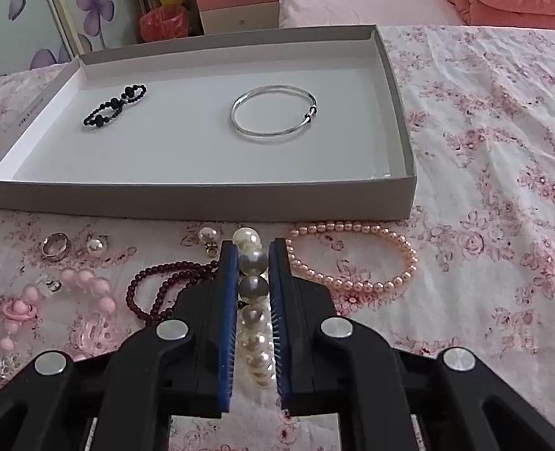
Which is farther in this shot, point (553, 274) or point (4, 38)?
point (4, 38)

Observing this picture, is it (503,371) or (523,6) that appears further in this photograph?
(523,6)

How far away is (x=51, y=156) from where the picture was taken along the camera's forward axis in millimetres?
311

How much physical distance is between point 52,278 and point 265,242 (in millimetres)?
140

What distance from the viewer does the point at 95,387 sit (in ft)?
0.235

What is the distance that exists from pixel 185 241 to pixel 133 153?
10.7cm

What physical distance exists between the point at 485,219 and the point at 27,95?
507mm

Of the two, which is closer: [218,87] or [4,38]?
[218,87]

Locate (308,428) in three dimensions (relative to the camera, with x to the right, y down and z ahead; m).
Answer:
(0.014, 0.092, 0.161)

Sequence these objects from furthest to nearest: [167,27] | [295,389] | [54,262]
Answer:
[167,27], [54,262], [295,389]

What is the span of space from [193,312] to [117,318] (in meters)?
0.139

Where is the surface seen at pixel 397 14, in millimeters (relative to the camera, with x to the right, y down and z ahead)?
(397, -652, 1091)

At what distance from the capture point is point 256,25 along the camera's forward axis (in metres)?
1.848

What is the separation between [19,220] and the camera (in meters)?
0.265

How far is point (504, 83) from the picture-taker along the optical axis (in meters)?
0.298

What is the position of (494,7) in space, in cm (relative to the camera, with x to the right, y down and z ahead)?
(63.7, -58.1, 87.7)

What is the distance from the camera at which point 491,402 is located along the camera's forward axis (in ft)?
0.204

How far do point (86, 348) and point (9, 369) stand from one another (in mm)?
55

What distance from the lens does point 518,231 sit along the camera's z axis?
206 mm

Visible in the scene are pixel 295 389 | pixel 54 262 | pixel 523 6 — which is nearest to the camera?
pixel 295 389

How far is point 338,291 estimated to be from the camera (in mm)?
204

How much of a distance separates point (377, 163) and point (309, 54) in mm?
156

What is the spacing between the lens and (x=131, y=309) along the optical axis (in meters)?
0.206
